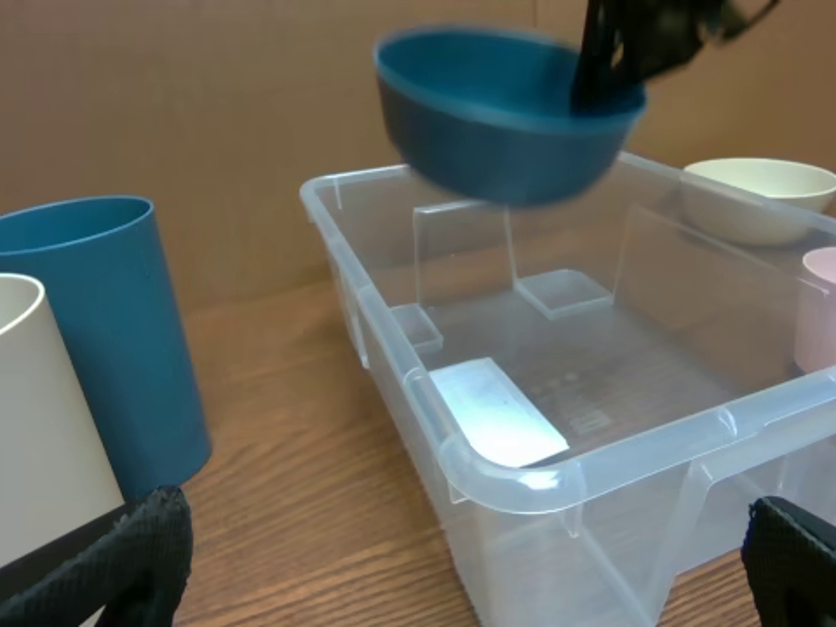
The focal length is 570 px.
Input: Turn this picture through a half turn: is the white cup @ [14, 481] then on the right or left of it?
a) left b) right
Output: b
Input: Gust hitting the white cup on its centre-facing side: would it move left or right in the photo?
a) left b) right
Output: a
